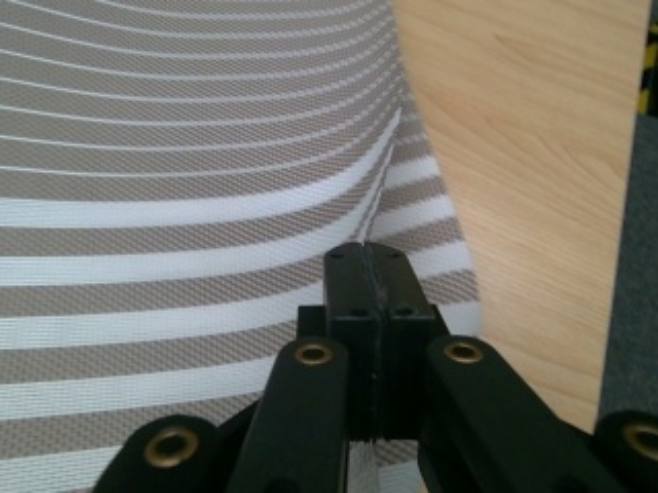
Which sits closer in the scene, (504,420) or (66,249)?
(504,420)

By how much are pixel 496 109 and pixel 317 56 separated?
9.4cm

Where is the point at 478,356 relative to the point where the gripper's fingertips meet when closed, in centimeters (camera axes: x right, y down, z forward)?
(1.8, 1.2, -3.7)

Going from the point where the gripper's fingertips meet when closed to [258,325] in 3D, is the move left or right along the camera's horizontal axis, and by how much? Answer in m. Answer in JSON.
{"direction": "left", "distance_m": 0.035}

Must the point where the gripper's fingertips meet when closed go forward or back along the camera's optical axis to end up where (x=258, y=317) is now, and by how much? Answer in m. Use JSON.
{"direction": "forward", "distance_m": 0.059}

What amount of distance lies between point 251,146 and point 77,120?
0.078 m

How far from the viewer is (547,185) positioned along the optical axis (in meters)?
0.211

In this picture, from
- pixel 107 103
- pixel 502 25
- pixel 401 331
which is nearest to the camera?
pixel 401 331

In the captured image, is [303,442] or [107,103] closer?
[303,442]

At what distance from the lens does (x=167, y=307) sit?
16.9cm

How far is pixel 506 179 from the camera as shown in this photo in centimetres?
21.0

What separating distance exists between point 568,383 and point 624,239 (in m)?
1.002

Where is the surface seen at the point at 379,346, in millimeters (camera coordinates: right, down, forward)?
(9, 18, 83)

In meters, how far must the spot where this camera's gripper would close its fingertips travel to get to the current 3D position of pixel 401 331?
0.032

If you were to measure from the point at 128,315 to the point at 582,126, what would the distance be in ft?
0.756

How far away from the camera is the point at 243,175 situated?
19.4 cm

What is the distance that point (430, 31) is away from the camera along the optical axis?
23.9 centimetres

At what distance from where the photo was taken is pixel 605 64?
24.5 cm

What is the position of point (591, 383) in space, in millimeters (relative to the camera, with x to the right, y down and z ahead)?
(105, 55, 178)

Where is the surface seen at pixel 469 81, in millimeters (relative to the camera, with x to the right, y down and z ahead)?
(72, -85, 230)

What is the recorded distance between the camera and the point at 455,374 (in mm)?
71

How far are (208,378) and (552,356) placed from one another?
13.5 cm

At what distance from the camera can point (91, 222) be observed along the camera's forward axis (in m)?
0.178

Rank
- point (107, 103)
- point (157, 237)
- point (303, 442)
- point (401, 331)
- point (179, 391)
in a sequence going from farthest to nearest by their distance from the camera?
point (107, 103)
point (157, 237)
point (179, 391)
point (401, 331)
point (303, 442)

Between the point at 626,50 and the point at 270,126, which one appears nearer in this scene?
the point at 270,126

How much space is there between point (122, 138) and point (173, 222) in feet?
0.157

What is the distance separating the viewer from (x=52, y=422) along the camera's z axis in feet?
0.492
